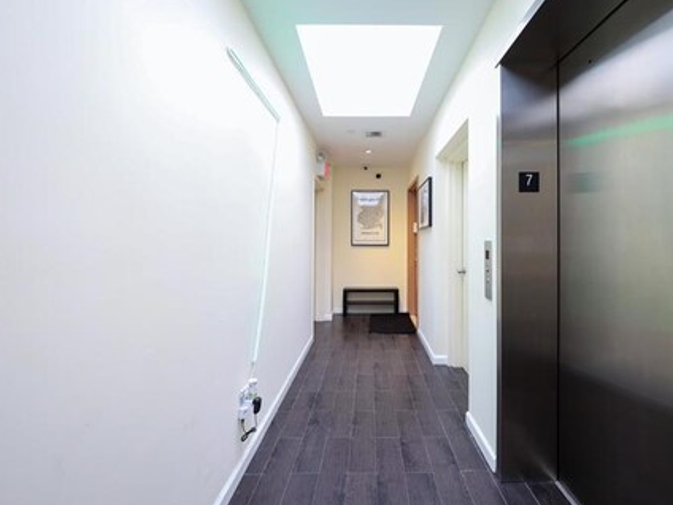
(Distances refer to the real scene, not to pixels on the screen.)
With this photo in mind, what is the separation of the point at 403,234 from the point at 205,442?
4.56 m

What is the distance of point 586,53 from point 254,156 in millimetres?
1782

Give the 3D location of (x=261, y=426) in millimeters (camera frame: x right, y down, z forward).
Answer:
(-489, 1105, 2081)

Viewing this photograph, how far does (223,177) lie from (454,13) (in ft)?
5.29

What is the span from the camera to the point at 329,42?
222cm

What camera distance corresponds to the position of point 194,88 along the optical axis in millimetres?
1276

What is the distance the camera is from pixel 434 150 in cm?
333

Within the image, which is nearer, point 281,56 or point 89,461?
point 89,461

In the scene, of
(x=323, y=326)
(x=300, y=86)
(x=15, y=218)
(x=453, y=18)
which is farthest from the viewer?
(x=323, y=326)

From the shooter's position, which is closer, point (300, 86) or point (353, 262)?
point (300, 86)

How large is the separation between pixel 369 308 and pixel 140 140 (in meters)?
4.87

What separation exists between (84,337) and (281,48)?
2.11m

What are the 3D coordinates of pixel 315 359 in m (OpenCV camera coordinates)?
(-0.24, 1.15, 3.50)

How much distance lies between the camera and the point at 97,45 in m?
0.83

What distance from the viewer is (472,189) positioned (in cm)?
214

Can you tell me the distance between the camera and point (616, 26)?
1274 millimetres

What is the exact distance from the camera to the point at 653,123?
3.80ft

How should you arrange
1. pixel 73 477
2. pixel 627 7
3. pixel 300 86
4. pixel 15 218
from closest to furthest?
pixel 15 218 → pixel 73 477 → pixel 627 7 → pixel 300 86

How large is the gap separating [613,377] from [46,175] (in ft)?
6.70

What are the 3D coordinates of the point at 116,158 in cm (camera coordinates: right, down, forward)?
(-64, -28, 90)

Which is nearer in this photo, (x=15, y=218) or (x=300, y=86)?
(x=15, y=218)

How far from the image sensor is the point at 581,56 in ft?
4.79

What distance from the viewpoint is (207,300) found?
4.68ft
